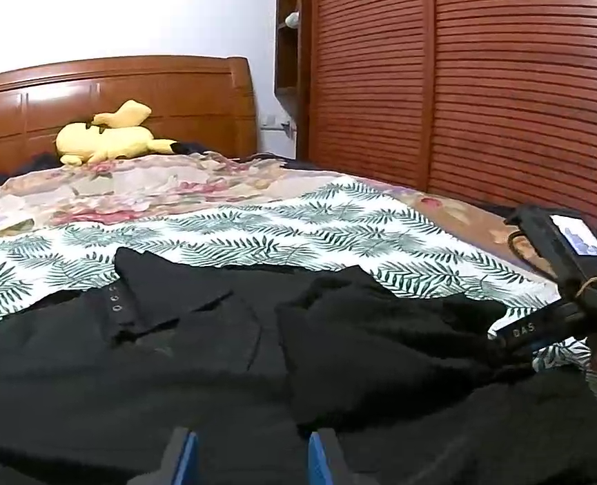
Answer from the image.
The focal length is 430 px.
Q: Check if the point at (69,160) is closer to camera than the point at (370,206).
A: No
Q: How much deeper does the point at (23,186) sit in the image than the point at (59,220)?
A: 35.0 centimeters
Q: Can you tell how far the point at (19,106) is from the camera?
A: 145.6 centimeters
